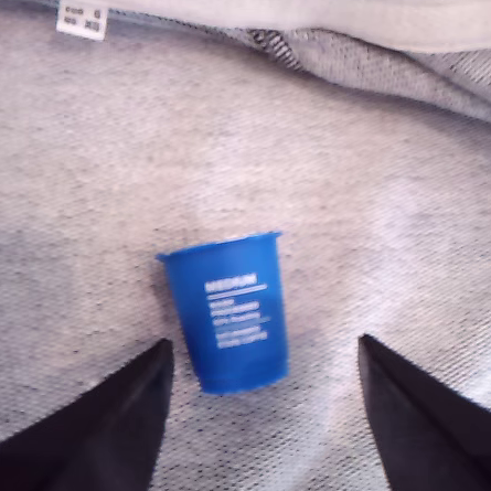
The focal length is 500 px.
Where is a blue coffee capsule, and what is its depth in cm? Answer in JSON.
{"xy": [226, 313], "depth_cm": 11.7}
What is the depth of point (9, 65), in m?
0.14
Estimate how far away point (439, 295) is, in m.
0.16
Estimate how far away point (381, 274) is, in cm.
15.5
